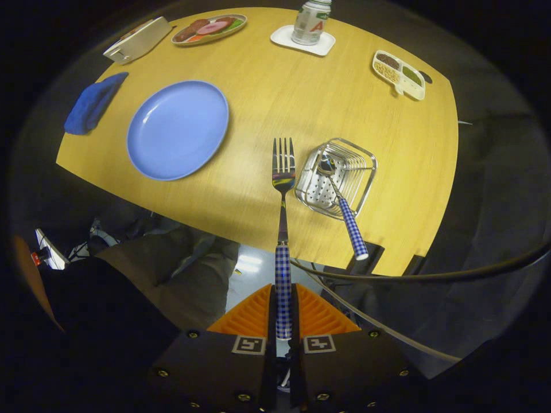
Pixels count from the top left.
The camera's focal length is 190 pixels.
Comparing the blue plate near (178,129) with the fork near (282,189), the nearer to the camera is the fork.
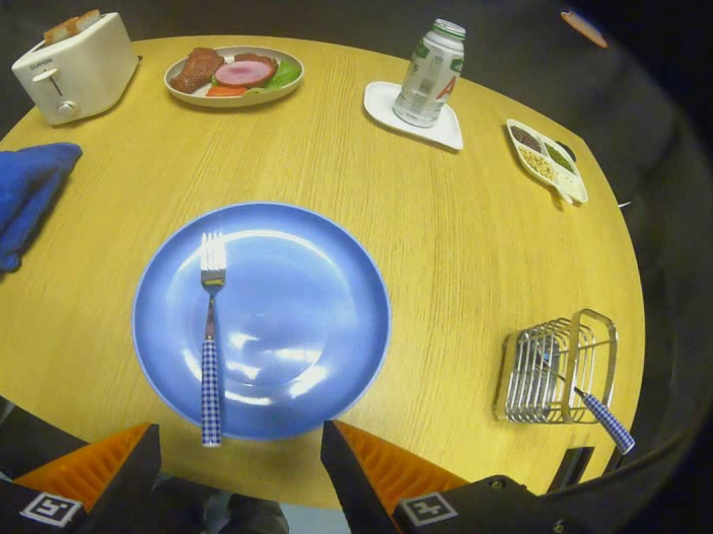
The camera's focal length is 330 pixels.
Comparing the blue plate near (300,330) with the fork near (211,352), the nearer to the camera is the fork.
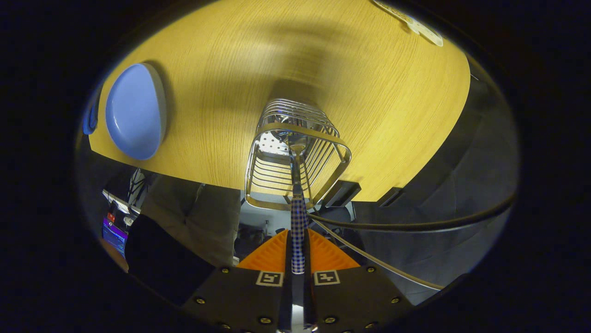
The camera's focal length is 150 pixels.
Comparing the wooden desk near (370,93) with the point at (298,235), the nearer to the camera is the point at (298,235).
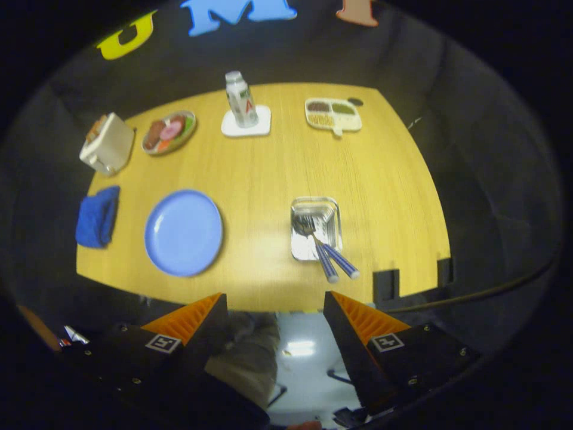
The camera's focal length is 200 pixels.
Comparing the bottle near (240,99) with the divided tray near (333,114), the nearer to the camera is the bottle.
